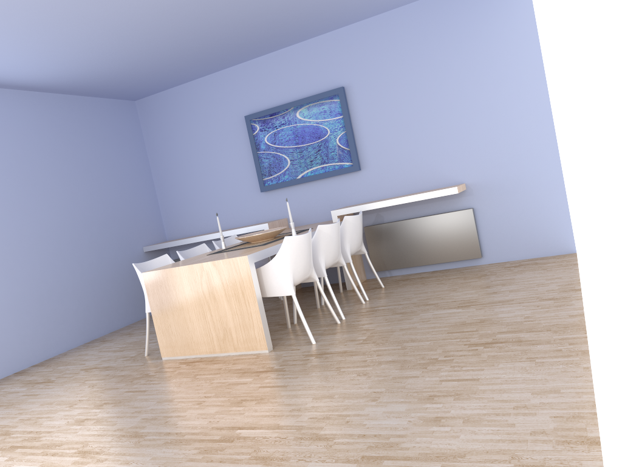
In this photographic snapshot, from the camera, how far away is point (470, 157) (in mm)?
5333

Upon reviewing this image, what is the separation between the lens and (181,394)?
3351mm

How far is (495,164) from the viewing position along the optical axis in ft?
17.2

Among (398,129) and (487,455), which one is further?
(398,129)

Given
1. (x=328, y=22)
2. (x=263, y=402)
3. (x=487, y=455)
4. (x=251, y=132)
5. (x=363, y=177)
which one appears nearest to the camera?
(x=487, y=455)

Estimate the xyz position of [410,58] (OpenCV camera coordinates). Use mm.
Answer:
(1007, -1761, 5431)

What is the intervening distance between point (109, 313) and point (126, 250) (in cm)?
79

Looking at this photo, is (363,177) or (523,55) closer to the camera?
(523,55)

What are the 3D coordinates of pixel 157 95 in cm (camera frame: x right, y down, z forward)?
(-195, -174, 681)

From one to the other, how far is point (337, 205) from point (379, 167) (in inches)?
25.6

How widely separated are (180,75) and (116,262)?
2284 millimetres

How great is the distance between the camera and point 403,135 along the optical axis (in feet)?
18.3

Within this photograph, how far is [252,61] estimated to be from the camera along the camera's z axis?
243 inches

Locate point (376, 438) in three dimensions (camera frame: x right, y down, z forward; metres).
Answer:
(0.27, 0.85, 2.24)

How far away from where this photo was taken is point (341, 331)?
13.2 ft

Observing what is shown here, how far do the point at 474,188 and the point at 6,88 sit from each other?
4748 millimetres

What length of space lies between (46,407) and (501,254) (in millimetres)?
4175

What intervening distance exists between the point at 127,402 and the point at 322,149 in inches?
135

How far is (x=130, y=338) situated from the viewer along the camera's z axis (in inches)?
215

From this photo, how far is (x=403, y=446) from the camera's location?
2131mm

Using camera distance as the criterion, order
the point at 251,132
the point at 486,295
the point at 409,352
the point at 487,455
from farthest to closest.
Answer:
the point at 251,132 → the point at 486,295 → the point at 409,352 → the point at 487,455

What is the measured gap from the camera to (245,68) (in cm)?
623

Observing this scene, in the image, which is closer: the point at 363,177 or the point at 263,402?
the point at 263,402
